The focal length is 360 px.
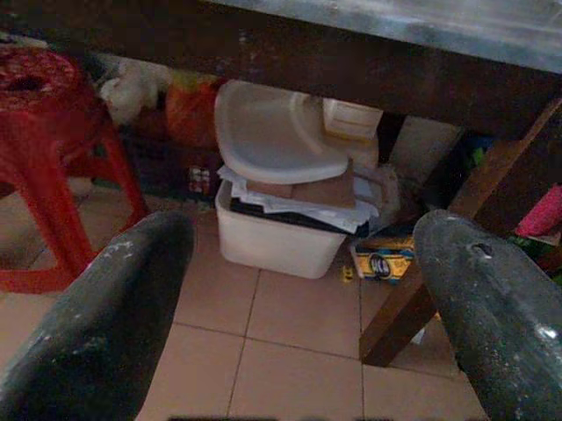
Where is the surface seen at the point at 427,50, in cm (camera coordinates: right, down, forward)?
(12.2, -13.5, 30.1)

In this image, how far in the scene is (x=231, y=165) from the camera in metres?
0.79

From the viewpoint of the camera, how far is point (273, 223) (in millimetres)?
780

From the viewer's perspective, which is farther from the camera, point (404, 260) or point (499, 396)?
point (404, 260)

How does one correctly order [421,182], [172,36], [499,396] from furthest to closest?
[421,182]
[172,36]
[499,396]

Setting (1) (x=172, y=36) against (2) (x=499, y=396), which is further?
(1) (x=172, y=36)

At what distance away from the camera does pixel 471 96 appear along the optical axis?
33.0 cm

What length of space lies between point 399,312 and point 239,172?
431 millimetres

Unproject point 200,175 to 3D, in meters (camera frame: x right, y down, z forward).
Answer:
(-0.236, -0.091, 1.001)

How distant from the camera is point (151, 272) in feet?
0.23

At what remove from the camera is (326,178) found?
819 mm

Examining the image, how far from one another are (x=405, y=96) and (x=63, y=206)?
23.28 inches

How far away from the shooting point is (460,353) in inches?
2.97

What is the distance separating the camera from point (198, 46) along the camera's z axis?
335 millimetres

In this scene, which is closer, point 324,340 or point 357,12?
point 357,12

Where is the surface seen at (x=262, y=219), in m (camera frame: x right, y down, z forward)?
(-0.048, 0.026, 0.777)

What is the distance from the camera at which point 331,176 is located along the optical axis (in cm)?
82.8

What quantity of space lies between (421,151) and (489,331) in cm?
103.3

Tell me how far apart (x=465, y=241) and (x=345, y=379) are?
804 mm

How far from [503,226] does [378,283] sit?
0.54 metres

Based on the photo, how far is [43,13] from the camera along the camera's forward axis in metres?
0.33

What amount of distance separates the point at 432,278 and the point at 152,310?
6.6 cm

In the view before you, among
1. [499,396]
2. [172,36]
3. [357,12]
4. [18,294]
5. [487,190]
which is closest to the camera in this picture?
[499,396]
